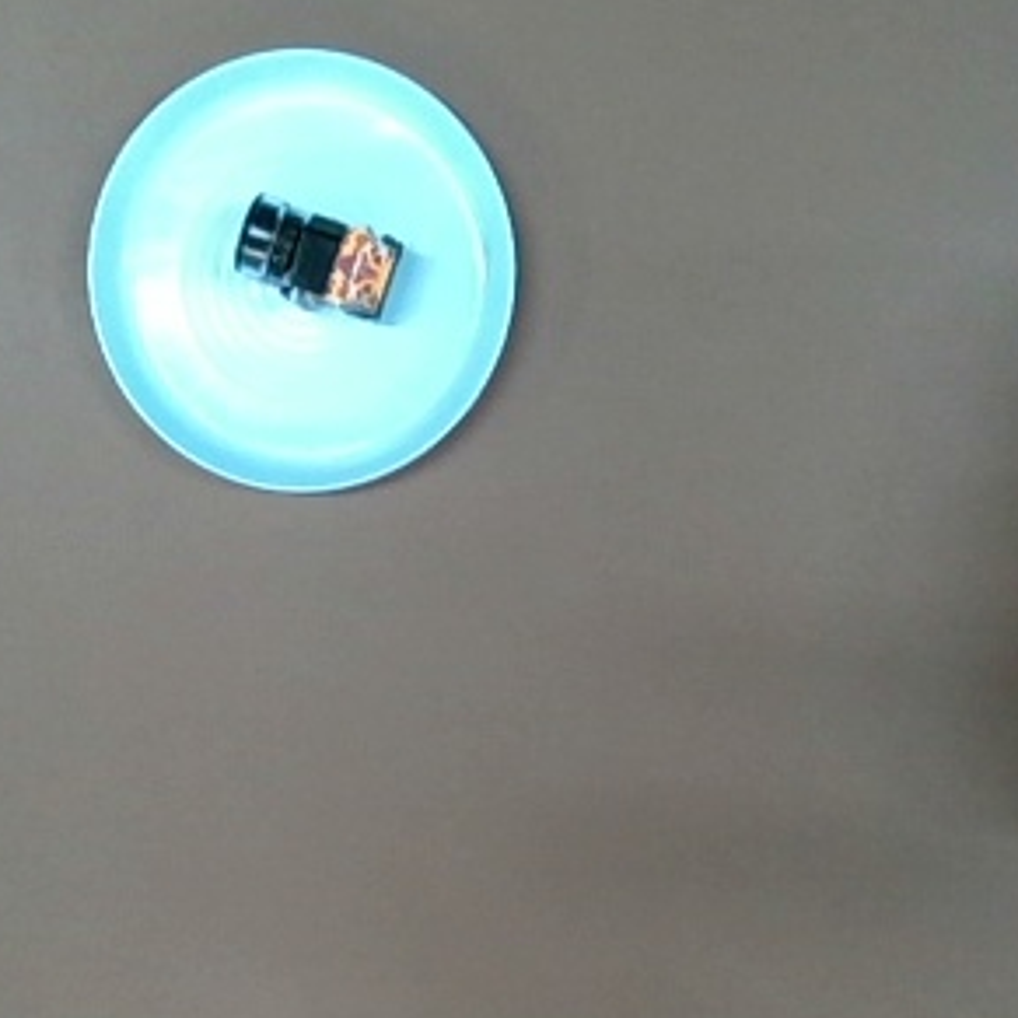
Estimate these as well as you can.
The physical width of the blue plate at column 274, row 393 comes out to 7.3 inches.
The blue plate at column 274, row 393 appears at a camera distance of 23.8 inches.
